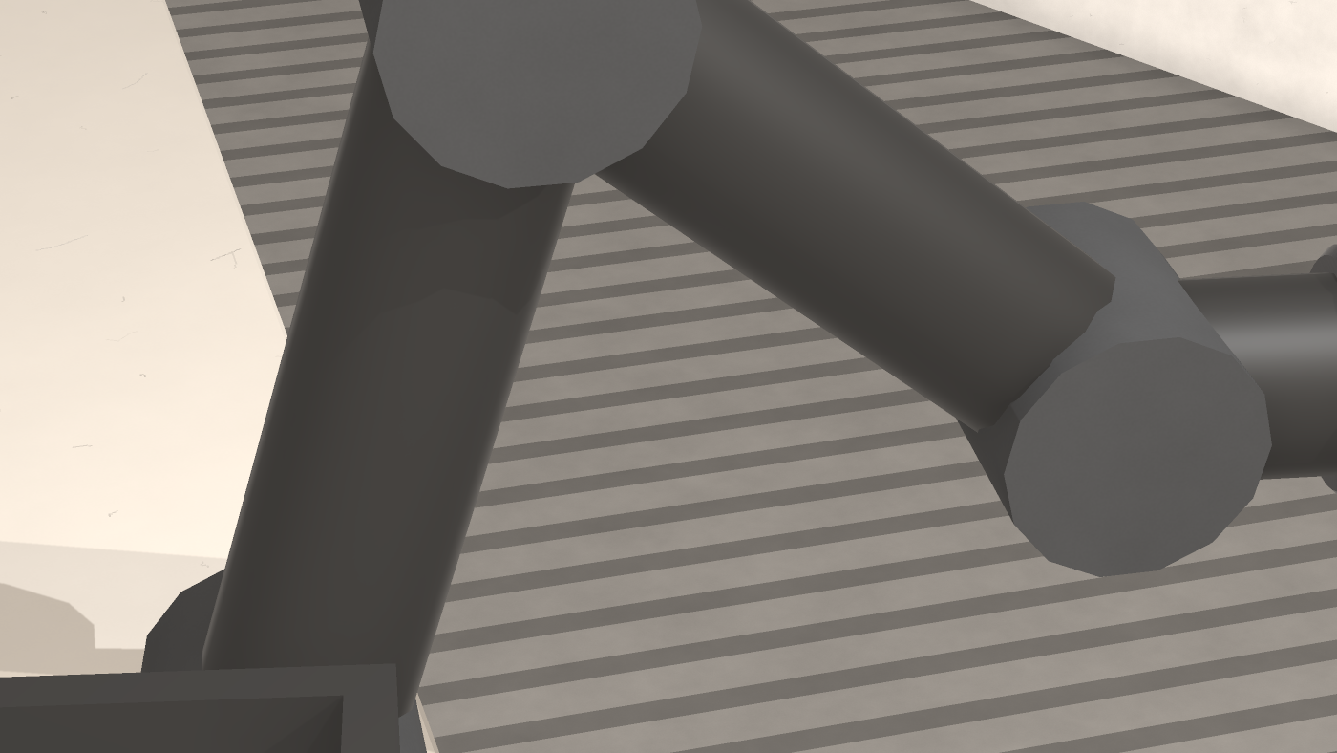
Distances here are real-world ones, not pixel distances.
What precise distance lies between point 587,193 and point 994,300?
6.298ft

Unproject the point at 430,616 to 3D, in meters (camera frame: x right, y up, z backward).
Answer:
(-0.063, -0.064, -0.799)

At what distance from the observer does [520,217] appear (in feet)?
2.417

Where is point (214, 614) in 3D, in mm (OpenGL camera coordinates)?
(-123, -65, -813)

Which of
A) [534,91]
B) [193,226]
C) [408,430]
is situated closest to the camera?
[534,91]

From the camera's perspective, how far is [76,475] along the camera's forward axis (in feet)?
3.727

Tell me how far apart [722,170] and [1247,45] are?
7.223ft

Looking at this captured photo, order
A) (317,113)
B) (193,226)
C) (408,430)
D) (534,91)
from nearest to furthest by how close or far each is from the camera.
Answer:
(534,91)
(408,430)
(193,226)
(317,113)

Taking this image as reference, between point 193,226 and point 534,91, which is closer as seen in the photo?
point 534,91

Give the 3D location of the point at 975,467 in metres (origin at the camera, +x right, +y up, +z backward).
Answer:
(0.235, -0.070, -2.301)

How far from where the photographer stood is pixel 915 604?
2.139 metres

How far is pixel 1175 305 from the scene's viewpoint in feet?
2.734

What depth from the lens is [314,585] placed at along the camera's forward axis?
77.7cm

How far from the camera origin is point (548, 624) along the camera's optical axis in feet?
6.937

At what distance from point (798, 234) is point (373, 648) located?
6.14 inches

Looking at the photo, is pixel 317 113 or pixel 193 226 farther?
pixel 317 113

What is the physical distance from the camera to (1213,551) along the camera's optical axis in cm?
220.0

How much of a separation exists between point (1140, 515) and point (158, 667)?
10.92 inches

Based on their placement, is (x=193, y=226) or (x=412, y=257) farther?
(x=193, y=226)

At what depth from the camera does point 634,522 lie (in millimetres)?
2231

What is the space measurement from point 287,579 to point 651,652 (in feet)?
4.318

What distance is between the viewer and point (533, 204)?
0.737m

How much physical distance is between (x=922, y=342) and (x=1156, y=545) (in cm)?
9.9
